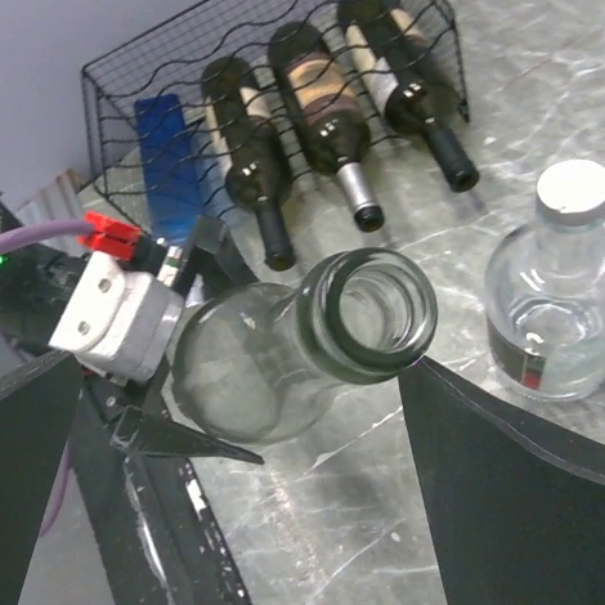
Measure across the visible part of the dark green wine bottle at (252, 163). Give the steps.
Physical span: about 7.0 cm
Endpoints: (221, 175), (283, 152)
Span in the image = sqrt((283 - 221)^2 + (175 - 152)^2) = 66 px
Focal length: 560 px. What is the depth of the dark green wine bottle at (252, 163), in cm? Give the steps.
Distance = focal length * physical span / span in the image = 560 * 7.0 / 66 = 59.4 cm
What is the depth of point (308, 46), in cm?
62.9
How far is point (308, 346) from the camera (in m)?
0.135
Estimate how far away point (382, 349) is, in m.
0.133
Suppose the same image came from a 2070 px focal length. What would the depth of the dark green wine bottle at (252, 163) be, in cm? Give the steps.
Distance = focal length * physical span / span in the image = 2070 * 7.0 / 66 = 219.5 cm
